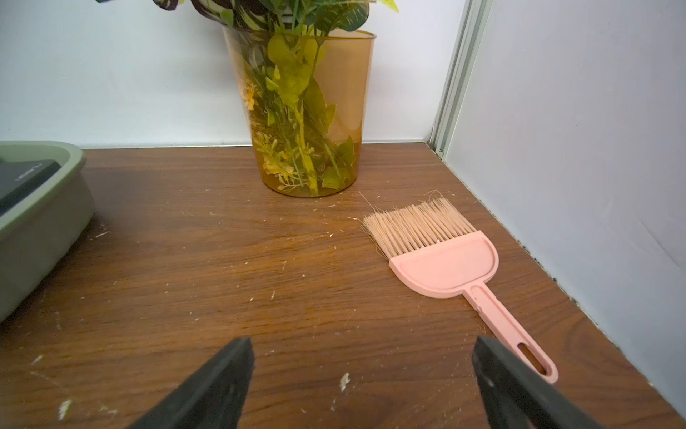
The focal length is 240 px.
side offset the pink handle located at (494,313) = right by 0.121m
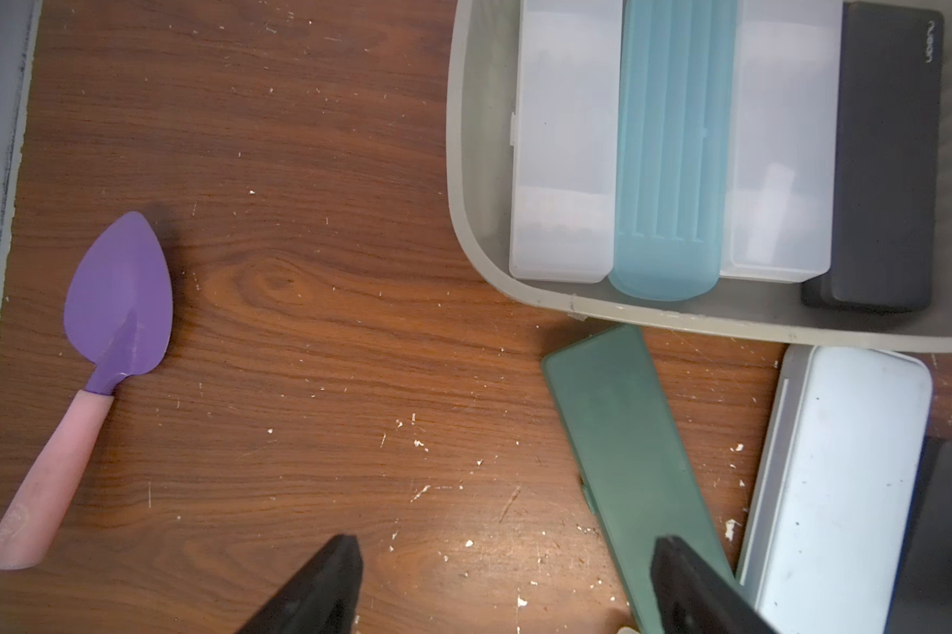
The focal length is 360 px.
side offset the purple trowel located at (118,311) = left by 0.265m
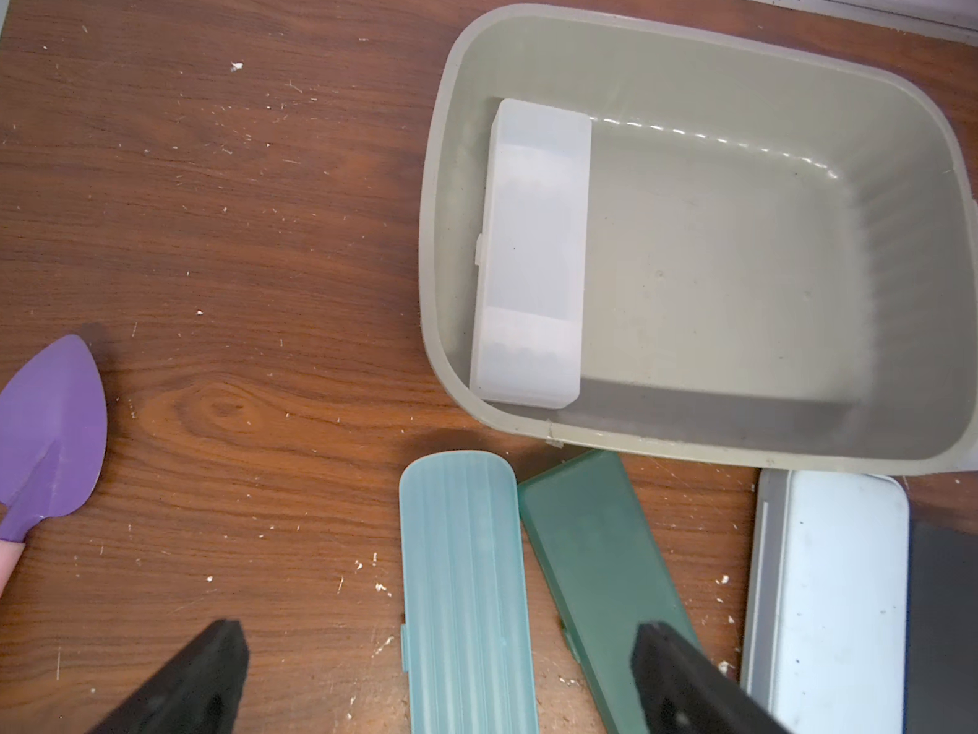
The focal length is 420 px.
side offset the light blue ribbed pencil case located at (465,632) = right by 0.016m
